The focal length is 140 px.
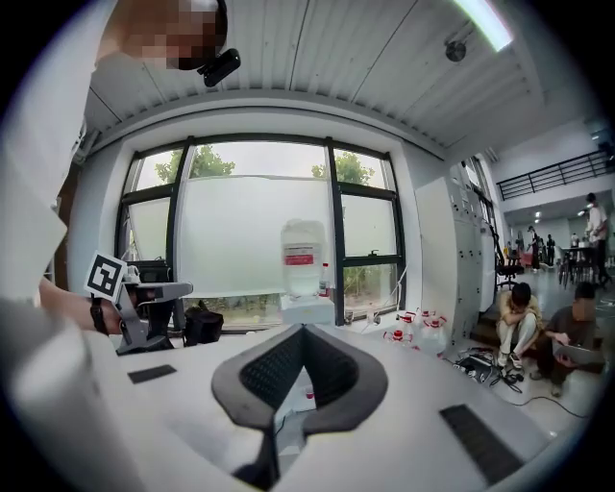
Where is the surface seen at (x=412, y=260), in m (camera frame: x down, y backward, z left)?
(0.123, -1.513, -1.247)

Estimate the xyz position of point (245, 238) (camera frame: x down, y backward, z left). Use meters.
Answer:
(-0.113, -1.331, 0.598)

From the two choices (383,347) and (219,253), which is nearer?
(383,347)

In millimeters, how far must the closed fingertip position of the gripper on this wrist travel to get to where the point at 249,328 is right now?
1440

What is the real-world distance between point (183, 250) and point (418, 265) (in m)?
2.524

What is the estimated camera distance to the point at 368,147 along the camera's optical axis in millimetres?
1681

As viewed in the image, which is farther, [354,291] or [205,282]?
[354,291]

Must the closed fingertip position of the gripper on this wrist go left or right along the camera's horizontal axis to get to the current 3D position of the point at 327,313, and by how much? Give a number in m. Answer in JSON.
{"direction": "right", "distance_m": 0.114}

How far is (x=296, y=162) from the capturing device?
1502 millimetres

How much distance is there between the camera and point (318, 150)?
1583 millimetres

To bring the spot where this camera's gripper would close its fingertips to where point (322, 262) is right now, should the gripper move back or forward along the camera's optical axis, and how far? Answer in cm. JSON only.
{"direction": "forward", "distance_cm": 73.7}

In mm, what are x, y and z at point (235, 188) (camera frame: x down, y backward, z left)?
(-630, -1332, 734)

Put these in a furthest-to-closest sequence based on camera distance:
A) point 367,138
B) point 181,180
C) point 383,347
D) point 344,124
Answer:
point 367,138, point 344,124, point 181,180, point 383,347

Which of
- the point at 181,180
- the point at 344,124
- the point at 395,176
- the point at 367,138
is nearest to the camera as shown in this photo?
the point at 181,180

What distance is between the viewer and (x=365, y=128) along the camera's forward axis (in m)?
1.370

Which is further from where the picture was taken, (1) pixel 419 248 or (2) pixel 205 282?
(1) pixel 419 248

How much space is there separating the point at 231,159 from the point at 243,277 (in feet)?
4.180

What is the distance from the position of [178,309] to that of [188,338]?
31.0 cm

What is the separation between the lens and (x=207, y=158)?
1283 mm

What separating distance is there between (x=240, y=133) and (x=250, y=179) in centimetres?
64.3

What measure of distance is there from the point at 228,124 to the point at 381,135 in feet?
5.919

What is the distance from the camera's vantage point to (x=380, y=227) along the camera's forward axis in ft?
5.366

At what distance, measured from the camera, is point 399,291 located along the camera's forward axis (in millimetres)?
1657

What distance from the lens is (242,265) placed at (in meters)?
1.315

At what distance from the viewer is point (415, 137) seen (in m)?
1.454

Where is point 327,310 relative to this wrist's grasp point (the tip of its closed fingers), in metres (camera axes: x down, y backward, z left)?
(0.282, -0.663, -0.114)

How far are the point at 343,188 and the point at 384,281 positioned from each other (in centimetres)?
122.0
